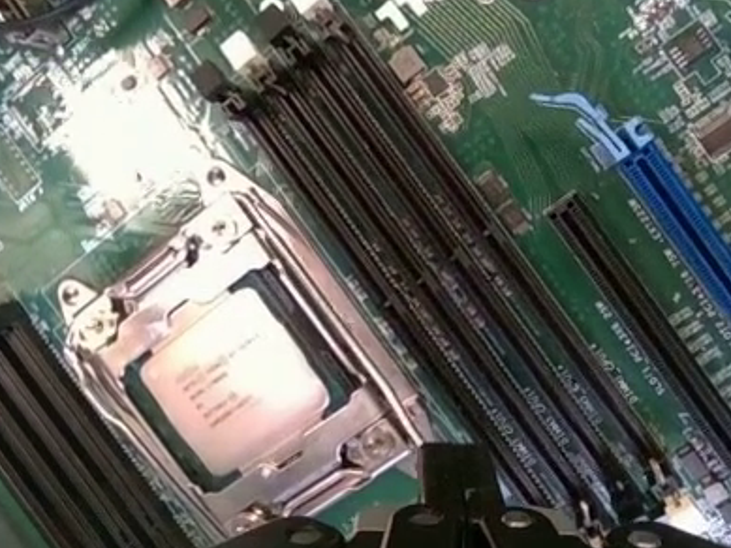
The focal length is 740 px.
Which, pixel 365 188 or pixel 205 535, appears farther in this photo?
pixel 205 535

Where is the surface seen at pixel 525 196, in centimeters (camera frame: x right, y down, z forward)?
(3.9, -1.9, 18.1)

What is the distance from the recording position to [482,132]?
0.181 metres

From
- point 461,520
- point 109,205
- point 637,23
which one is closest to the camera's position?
point 461,520

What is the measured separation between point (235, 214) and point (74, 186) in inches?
1.99

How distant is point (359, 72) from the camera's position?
0.180 meters

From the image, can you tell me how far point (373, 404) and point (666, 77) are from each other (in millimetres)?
107

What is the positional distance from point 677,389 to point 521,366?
1.45 inches

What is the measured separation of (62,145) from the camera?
0.677ft

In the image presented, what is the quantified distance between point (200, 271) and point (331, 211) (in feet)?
0.128

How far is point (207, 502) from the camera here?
0.206 metres

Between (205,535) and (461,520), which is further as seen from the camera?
(205,535)

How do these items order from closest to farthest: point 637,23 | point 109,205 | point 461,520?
point 461,520 → point 637,23 → point 109,205

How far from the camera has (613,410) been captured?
0.179 metres

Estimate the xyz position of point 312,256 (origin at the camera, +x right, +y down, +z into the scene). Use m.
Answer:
(-0.013, -0.005, 0.192)

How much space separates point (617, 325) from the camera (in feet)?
0.591

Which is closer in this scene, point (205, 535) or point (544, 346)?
point (544, 346)

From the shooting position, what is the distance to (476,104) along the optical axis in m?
0.180

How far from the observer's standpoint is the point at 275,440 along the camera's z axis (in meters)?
0.196

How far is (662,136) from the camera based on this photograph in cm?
17.2

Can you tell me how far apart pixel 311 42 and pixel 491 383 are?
9.6cm

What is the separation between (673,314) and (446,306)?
0.055 metres

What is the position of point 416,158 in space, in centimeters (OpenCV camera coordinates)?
(1.2, -2.8, 18.0)
